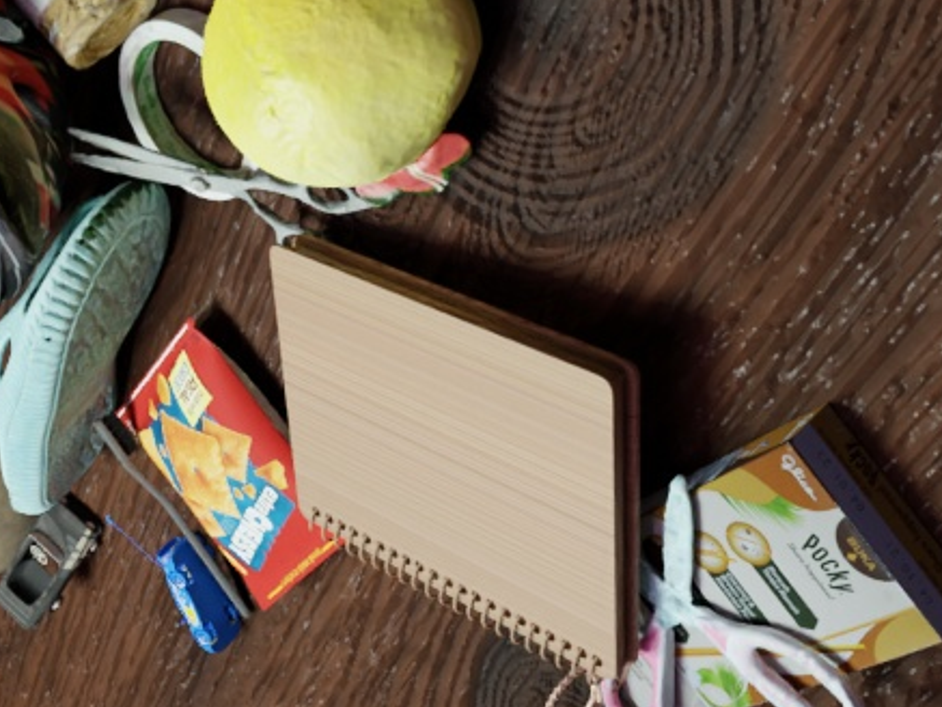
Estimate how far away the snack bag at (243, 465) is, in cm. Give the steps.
Edges: (158, 358), (313, 572)
True size across the view: about 14.7 cm
Apparent size = sqrt((313 - 158)^2 + (572 - 358)^2) = 264 px
Focal length: about 1980 px
Depth = focal length * true size / apparent size = 1980 * 14.7 / 264 = 110.2 cm
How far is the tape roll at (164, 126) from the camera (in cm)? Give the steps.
Edges: (190, 8), (249, 188)
True size across the view: about 9.2 cm
Apparent size = sqrt((249 - 190)^2 + (188 - 8)^2) = 189 px
Depth = focal length * true size / apparent size = 1980 * 9.2 / 189 = 96.4 cm
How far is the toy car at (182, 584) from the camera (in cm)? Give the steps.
Edges: (130, 535), (208, 654)
True size across the view: about 8.8 cm
Apparent size = sqrt((208 - 130)^2 + (654 - 535)^2) = 142 px
Depth = focal length * true size / apparent size = 1980 * 8.8 / 142 = 122.7 cm
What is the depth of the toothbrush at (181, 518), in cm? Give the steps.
Edges: (96, 419), (250, 614)
True size across the view: about 14.6 cm
Apparent size = sqrt((250 - 96)^2 + (614 - 419)^2) = 248 px
Depth = focal length * true size / apparent size = 1980 * 14.6 / 248 = 116.6 cm
